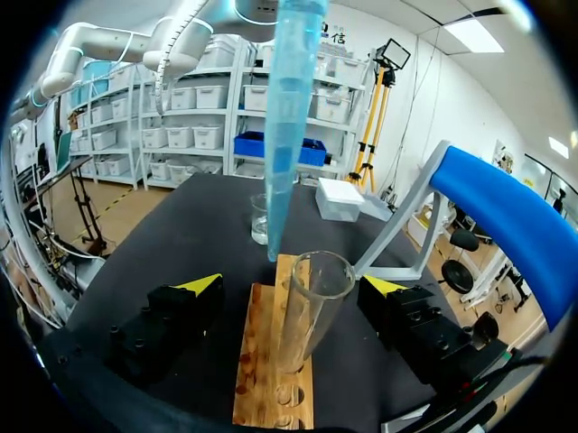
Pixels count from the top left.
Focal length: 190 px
Depth estimate for the spot at pixel [295, 234], please. [m] Round it.
=> About 0.4 m
4 m — is the spot at pixel [456, 221] closer than that to the camera?
=> Yes
What's the depth to the spot at pixel [375, 273] (m)? Round it.
=> About 0.3 m
please estimate depth for the spot at pixel [418, 140]
[m] Round it.
=> About 2.1 m
which of the spot at pixel [379, 152] and the spot at pixel [238, 57] does the camera see from farther away
=> The spot at pixel [379, 152]
So how far is the spot at pixel [375, 273] from the spot at pixel [456, 221] (m)? Round it.
=> About 3.2 m
